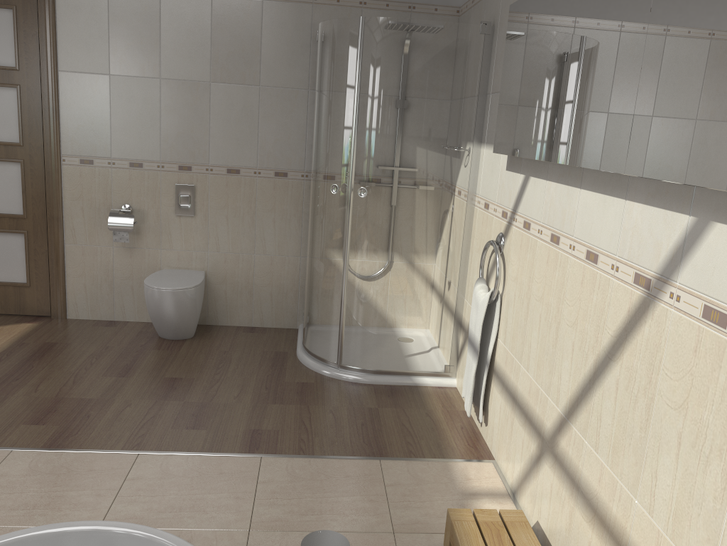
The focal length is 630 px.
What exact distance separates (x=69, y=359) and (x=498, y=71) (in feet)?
9.00

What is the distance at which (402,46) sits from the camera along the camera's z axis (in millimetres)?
3098

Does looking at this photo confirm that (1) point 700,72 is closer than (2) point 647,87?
Yes

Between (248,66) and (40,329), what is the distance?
6.86 ft

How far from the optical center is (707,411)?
133 cm

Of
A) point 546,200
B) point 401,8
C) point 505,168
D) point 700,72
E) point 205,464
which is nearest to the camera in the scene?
point 700,72

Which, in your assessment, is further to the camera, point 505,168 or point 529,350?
point 505,168

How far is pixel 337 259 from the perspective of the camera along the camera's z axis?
3422mm

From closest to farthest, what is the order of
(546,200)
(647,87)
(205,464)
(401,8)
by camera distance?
(647,87), (546,200), (205,464), (401,8)

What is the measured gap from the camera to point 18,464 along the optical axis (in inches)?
96.5

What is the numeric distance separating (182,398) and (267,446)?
64cm

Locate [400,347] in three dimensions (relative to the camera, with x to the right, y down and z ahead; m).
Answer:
(0.20, 0.41, 3.46)

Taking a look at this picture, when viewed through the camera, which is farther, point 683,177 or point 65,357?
point 65,357

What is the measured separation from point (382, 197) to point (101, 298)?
2.10 meters

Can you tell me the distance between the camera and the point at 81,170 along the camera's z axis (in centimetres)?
396

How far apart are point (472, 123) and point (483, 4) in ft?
2.22

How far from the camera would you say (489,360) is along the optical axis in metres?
2.81

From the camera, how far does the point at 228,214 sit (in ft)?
13.4

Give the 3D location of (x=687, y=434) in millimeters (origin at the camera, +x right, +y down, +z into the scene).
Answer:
(716, 355, 1392)

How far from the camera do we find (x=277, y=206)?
410 centimetres

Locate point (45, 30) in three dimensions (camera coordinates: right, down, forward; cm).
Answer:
(-189, -144, 375)

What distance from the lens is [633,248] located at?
1664mm

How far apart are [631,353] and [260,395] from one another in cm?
204
